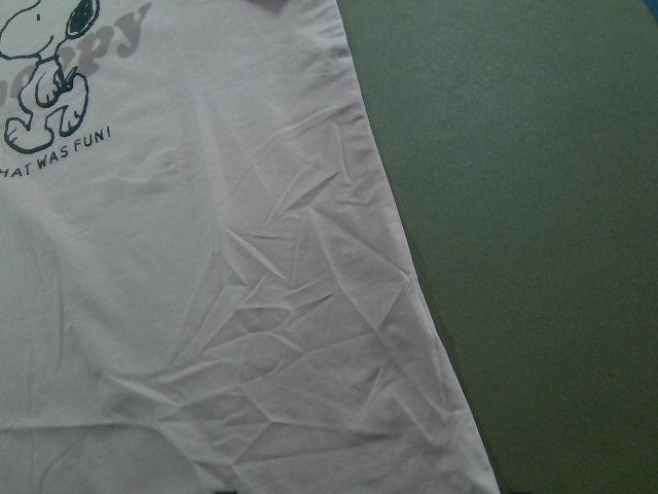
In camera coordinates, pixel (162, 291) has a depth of 30.7 centimeters.
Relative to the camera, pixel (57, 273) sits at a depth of 33.7 centimeters.
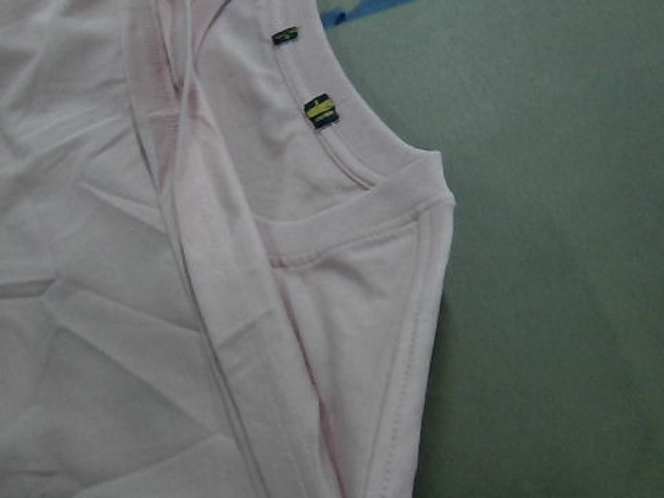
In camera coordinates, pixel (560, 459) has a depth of 21.6 centimeters.
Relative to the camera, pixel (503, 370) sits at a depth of 23.0 centimeters.
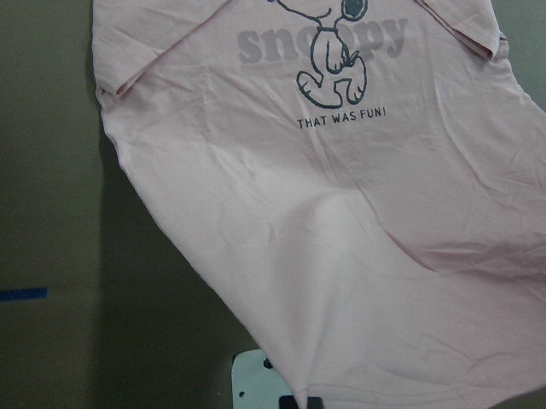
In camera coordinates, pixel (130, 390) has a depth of 35.9 centimeters.
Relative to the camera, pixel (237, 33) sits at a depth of 39.3 centimeters.
